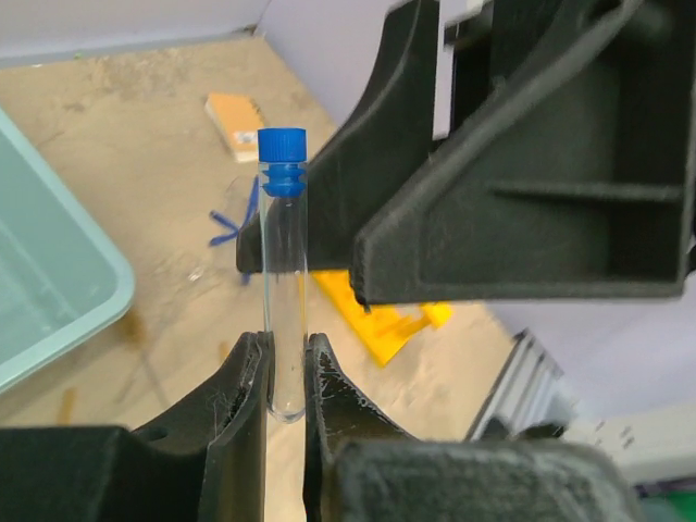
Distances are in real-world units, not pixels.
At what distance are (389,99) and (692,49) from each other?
0.079m

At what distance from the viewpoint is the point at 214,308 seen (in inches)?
20.21

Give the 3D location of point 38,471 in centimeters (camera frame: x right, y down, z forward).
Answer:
(-2.1, 1.4, 2.9)

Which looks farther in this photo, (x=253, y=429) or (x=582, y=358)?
(x=582, y=358)

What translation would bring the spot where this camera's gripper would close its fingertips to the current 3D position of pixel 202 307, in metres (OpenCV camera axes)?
(-0.142, 0.025, 0.359)

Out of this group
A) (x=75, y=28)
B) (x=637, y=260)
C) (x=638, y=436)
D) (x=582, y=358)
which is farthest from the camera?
(x=582, y=358)

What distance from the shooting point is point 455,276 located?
0.096 meters

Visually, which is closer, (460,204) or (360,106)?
(460,204)

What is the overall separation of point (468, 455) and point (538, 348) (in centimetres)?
86.9

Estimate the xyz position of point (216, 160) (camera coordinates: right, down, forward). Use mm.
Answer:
(-178, -136, 623)

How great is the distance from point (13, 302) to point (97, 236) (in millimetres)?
148

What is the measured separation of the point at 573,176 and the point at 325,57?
76.5 cm

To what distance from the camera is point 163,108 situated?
0.612 metres

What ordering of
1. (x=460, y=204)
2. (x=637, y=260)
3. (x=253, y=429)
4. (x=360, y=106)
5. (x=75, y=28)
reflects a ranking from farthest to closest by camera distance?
(x=75, y=28)
(x=360, y=106)
(x=637, y=260)
(x=460, y=204)
(x=253, y=429)

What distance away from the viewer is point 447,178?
93 mm

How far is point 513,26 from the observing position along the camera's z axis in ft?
0.497

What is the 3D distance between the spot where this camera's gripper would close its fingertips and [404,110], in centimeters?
8.7

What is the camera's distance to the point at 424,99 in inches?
6.50

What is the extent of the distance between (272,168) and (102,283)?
0.274m

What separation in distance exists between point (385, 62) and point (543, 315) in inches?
28.31

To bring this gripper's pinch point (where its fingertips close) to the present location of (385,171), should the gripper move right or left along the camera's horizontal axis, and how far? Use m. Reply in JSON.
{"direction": "right", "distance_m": 0.031}

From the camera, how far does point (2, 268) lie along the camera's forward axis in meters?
0.398

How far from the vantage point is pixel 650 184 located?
0.115 metres

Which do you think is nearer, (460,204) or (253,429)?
(253,429)

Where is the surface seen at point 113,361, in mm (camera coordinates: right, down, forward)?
(-221, 95, 423)

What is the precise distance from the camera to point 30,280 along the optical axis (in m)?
0.392

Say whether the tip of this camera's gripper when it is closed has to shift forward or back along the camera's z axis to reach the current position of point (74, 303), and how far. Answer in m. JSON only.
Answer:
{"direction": "forward", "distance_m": 0.226}
